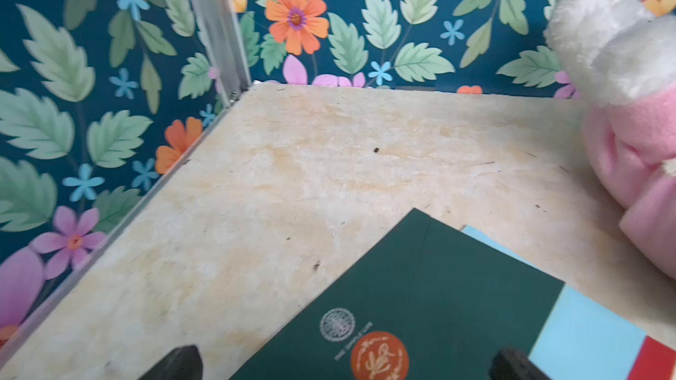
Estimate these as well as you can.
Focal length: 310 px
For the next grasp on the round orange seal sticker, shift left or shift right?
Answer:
right
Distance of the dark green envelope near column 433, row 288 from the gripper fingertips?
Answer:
124mm
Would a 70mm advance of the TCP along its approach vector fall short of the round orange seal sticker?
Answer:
nope
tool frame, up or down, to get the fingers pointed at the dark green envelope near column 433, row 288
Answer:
down
